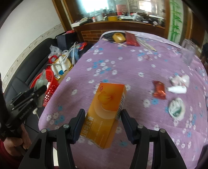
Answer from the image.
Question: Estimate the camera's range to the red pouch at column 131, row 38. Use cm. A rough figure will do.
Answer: approx. 40cm

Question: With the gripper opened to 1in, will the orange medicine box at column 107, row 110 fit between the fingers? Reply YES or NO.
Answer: NO

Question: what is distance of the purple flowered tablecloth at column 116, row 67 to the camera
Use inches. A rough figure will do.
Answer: approx. 12in

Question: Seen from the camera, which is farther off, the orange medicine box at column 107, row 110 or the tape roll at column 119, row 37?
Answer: the tape roll

